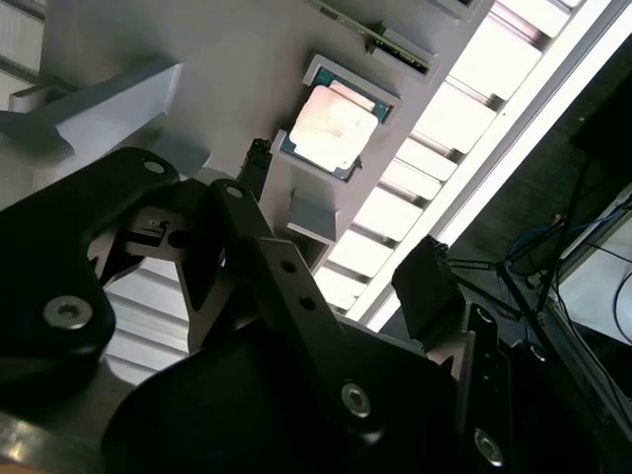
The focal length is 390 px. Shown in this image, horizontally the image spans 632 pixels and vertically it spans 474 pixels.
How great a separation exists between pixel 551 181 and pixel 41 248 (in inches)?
53.69

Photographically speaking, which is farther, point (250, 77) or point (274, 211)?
point (274, 211)

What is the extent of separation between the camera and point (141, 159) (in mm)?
103

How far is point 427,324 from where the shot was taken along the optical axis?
125 millimetres

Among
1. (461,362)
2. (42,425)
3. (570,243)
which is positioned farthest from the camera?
(570,243)

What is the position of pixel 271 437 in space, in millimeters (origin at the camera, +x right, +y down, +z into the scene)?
(-7, 31, 60)

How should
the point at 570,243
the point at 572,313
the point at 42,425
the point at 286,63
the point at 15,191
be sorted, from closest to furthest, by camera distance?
1. the point at 42,425
2. the point at 15,191
3. the point at 286,63
4. the point at 570,243
5. the point at 572,313

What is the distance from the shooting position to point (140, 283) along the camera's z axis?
0.33m

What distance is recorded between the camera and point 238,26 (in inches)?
8.59

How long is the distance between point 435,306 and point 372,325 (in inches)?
8.99

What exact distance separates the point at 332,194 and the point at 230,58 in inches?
4.20

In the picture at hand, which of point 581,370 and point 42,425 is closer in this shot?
point 42,425

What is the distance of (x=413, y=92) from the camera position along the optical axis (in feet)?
0.77

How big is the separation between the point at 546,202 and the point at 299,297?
136.2cm

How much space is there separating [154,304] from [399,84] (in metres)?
0.27

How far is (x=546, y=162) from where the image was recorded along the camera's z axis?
115.0cm

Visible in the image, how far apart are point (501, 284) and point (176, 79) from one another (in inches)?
50.91

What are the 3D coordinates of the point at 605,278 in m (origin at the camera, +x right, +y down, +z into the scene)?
(0.893, 0.134, 1.186)

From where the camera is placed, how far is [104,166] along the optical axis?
0.09 m

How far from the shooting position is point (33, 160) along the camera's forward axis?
114mm

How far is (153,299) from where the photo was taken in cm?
33.8

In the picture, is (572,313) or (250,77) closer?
(250,77)

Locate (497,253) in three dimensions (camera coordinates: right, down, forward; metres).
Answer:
(0.624, 0.062, 1.333)
